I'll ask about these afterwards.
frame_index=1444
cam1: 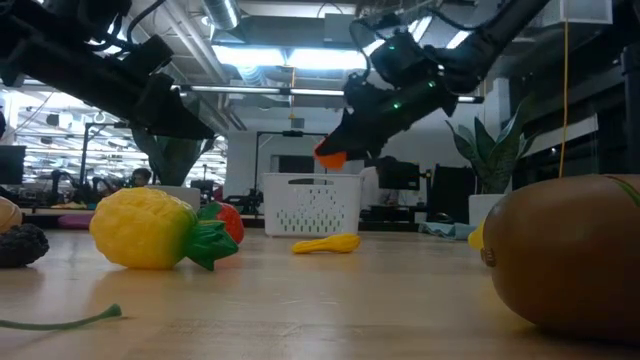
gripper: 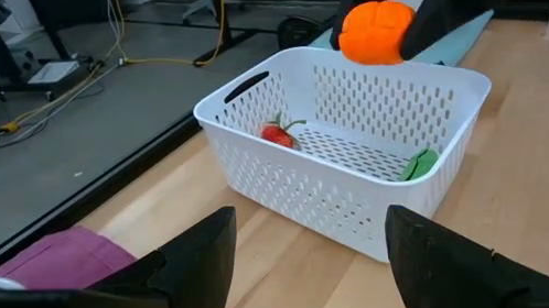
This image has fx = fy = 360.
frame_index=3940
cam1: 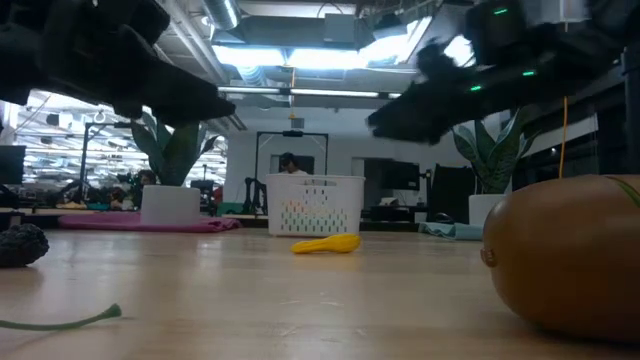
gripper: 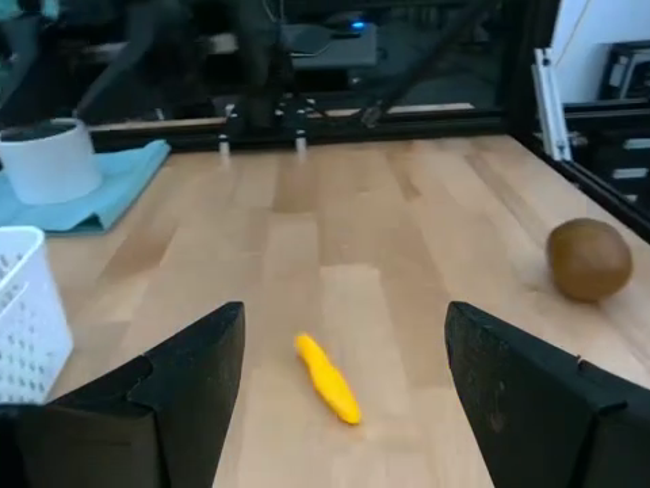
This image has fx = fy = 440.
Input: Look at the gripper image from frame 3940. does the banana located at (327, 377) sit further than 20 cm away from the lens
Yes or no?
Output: Yes.
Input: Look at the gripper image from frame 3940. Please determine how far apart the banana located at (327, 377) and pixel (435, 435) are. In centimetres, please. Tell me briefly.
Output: ~6 cm
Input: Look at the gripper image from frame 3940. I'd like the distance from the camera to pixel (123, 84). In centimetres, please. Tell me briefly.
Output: Its depth is about 22 cm.
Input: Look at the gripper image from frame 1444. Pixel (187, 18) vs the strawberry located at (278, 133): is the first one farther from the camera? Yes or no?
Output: Yes.
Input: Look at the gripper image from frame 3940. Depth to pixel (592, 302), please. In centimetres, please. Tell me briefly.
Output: That's 32 cm.
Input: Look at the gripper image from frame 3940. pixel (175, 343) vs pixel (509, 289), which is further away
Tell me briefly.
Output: That would be pixel (509, 289).
